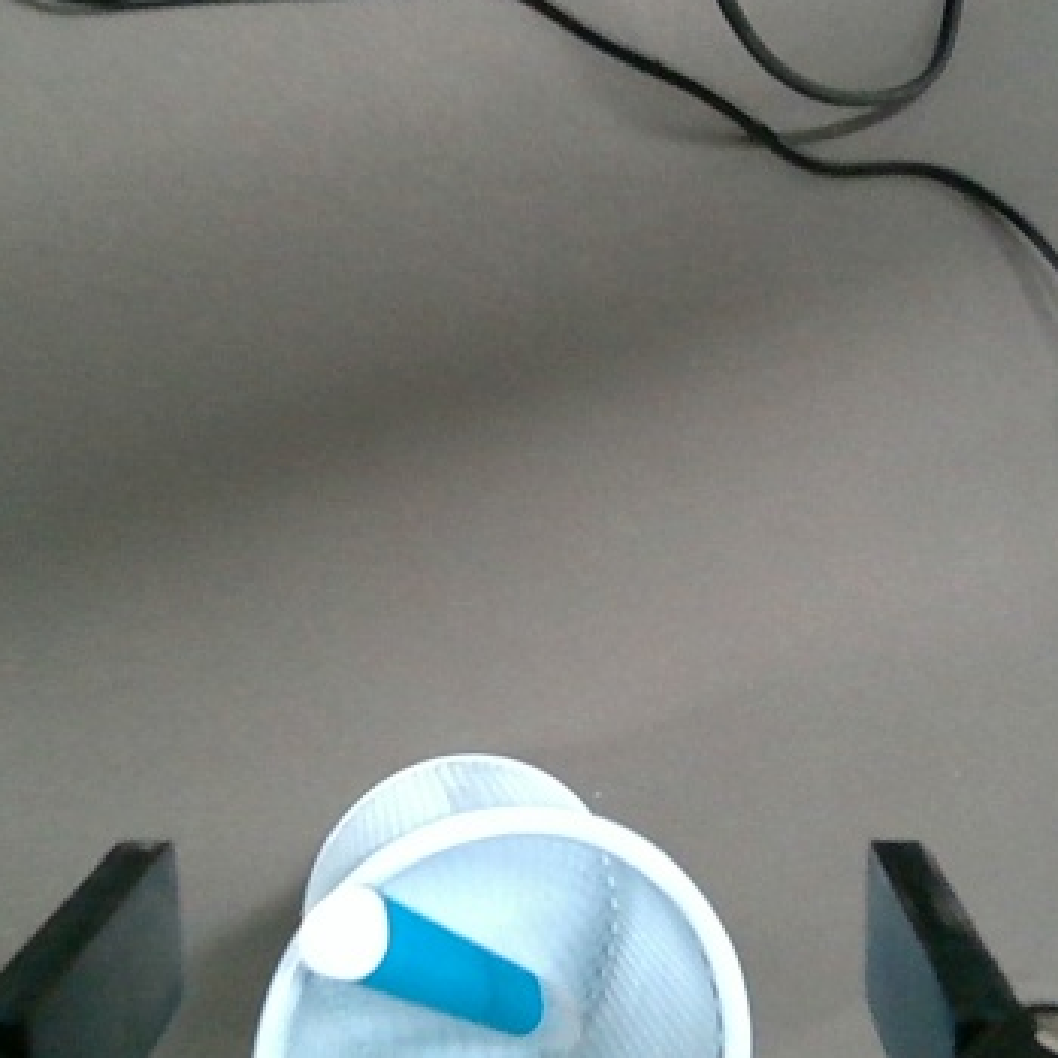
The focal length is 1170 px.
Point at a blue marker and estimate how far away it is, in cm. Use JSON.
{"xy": [370, 941], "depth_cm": 18.9}
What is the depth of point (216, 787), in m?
0.296
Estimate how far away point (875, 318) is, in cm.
35.1
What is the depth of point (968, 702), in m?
0.342
